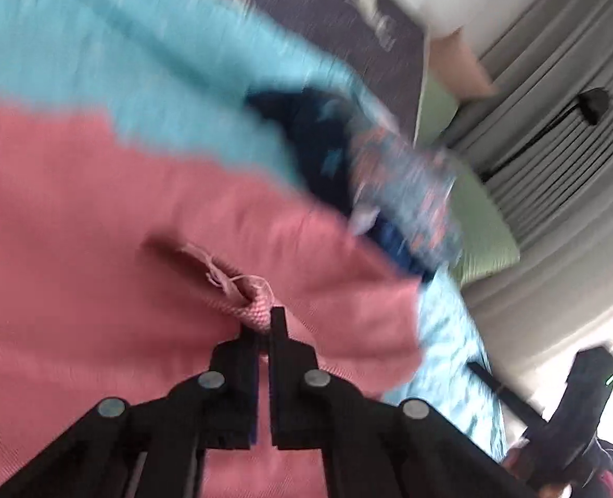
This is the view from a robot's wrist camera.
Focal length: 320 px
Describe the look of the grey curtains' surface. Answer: Long vertical folds
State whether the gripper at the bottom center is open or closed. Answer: The gripper is closed, with its jaws pinched together on the fabric.
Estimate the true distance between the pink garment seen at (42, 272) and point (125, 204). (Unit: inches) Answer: 3.0
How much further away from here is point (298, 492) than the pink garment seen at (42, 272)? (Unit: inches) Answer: 1.2
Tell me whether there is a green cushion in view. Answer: Yes, there is a green cushion in the background.
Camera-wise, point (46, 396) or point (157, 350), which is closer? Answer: point (46, 396)
